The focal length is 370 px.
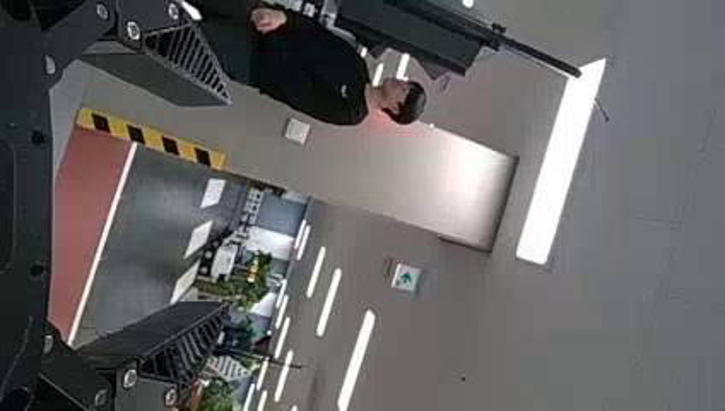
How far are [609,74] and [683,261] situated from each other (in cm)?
117.2

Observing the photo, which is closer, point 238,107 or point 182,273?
point 238,107

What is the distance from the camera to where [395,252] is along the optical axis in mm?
4422

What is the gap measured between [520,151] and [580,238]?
0.92 metres

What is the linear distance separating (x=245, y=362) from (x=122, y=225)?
22.525ft

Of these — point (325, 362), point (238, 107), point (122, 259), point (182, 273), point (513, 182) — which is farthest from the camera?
point (182, 273)

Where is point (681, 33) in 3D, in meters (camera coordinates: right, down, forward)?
(1.510, -0.810, 1.742)

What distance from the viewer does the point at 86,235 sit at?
2.62 meters

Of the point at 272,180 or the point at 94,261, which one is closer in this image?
the point at 272,180

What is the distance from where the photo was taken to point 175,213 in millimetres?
4824

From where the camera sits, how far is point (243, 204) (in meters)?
12.04

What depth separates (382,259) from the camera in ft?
15.92

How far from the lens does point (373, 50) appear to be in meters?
1.93

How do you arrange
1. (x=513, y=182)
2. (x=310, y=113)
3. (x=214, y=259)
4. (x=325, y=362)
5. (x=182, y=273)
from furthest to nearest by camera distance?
(x=214, y=259)
(x=182, y=273)
(x=325, y=362)
(x=513, y=182)
(x=310, y=113)

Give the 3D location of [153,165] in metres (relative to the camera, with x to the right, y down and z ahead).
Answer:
(-1.984, -0.367, 3.478)

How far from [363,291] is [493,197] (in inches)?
117.92

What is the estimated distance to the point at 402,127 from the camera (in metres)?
2.42

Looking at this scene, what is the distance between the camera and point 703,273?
134.7 cm

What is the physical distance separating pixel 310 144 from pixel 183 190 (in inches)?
131.50

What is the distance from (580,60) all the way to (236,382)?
940.6 centimetres

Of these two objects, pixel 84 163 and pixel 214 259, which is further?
pixel 214 259

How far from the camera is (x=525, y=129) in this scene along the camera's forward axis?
267.5 cm

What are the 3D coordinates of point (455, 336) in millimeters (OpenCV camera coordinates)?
(683, 976, 2721)
